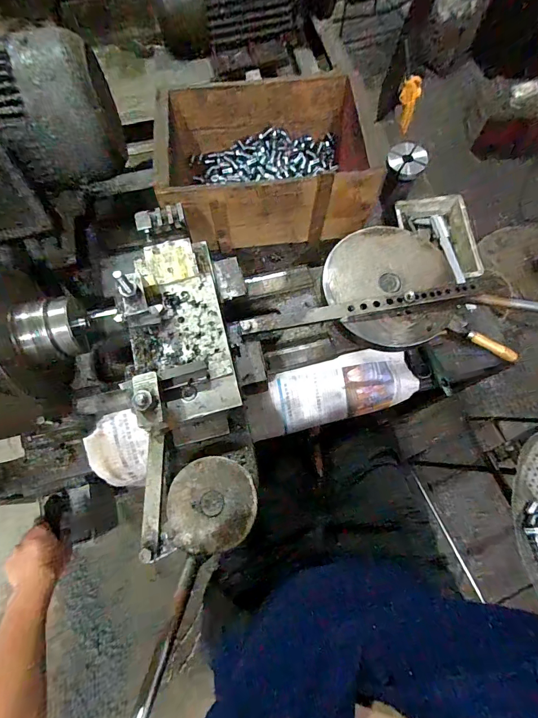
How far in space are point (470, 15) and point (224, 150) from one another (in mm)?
1946

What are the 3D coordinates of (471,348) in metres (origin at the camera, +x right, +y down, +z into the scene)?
(0.352, -0.018, 0.627)

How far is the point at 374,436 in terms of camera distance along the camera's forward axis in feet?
2.080

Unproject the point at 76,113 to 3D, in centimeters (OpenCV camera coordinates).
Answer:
(-26.8, -34.2, 50.4)

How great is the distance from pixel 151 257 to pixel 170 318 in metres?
0.130

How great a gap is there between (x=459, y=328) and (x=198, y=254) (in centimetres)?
45.4

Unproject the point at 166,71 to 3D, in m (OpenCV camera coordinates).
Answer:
(-0.240, -0.673, 0.848)

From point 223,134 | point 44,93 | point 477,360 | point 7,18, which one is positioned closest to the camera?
point 44,93

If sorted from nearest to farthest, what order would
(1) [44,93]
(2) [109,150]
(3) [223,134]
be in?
(1) [44,93]
(2) [109,150]
(3) [223,134]

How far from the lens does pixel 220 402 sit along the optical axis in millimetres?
409

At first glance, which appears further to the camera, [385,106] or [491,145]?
[491,145]

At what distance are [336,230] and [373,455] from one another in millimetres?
393

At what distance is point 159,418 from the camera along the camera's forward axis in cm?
36.5

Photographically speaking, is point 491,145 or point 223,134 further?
point 491,145

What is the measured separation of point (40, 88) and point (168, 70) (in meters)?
0.492

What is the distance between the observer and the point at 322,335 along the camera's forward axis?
1.736 ft

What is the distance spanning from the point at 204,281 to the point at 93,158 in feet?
0.939

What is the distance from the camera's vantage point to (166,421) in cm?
40.1

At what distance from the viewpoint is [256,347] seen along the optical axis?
0.489 m

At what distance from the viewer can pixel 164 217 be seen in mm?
516

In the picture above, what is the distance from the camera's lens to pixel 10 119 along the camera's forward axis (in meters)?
0.489

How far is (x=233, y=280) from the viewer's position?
1.732 feet

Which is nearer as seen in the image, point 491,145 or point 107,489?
point 107,489
